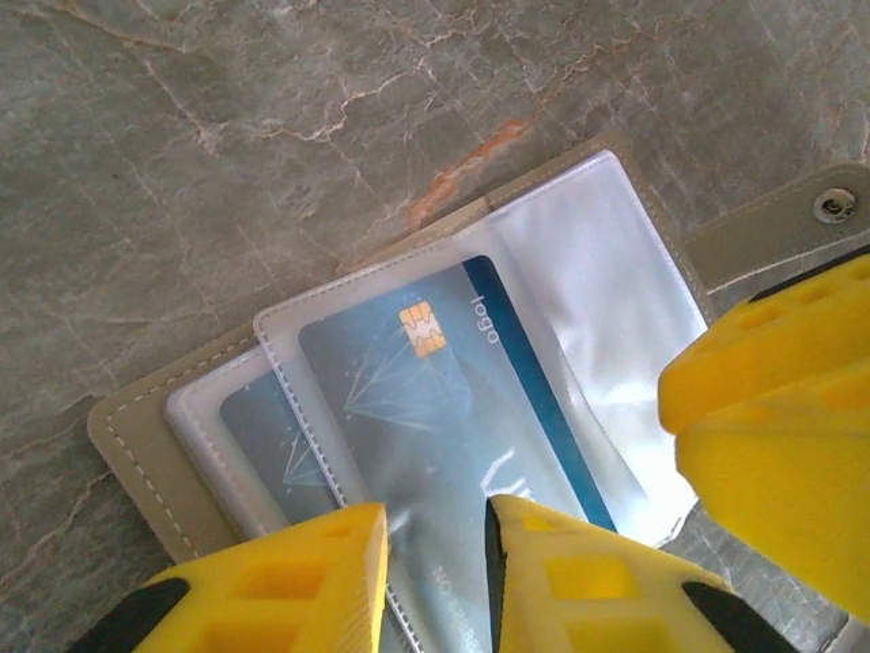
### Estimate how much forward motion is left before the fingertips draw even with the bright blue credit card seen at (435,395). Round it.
1 inch

